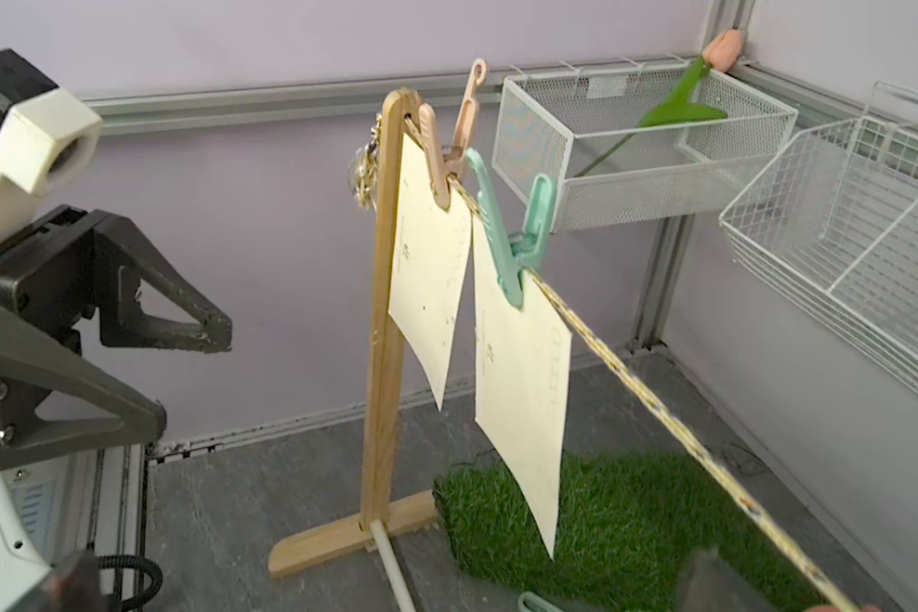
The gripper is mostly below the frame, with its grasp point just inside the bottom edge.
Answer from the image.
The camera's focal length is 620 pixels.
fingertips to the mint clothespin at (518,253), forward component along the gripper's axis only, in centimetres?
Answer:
18.5 centimetres.
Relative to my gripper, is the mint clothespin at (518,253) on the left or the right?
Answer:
Right.
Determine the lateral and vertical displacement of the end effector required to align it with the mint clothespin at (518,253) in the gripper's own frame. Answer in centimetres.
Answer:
5.8 centimetres right / 4.3 centimetres down.
